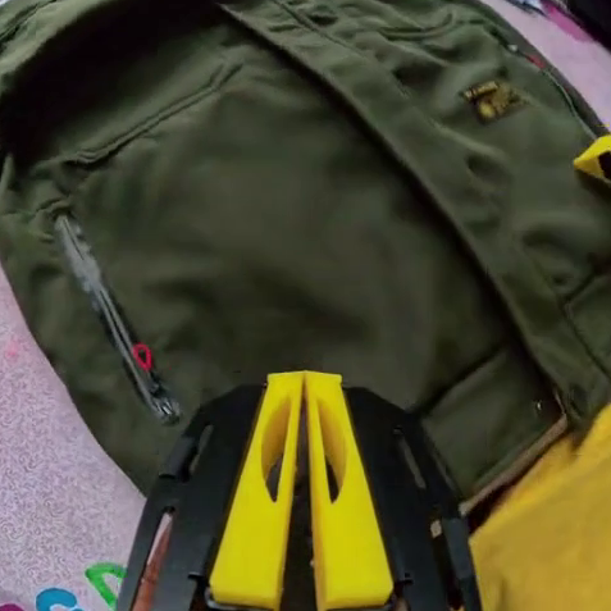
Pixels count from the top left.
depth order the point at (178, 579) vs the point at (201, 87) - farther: the point at (201, 87)
